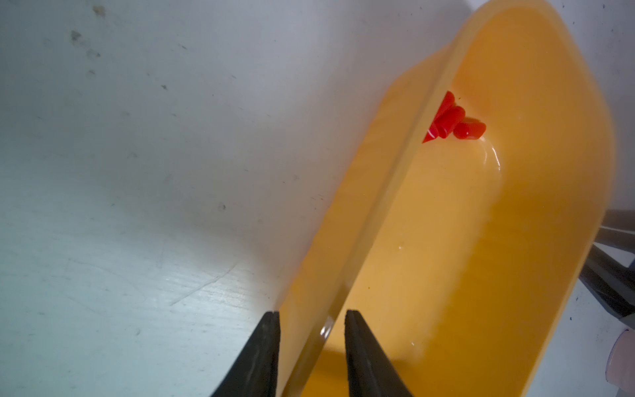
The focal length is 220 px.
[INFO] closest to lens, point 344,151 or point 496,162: Point 344,151.
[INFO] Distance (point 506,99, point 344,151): 114 mm.
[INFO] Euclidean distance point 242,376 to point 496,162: 226 mm.
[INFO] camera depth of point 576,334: 302 mm.
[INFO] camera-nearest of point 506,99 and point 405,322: Point 506,99.
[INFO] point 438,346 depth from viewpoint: 188 mm.
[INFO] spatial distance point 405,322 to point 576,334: 318 mm.
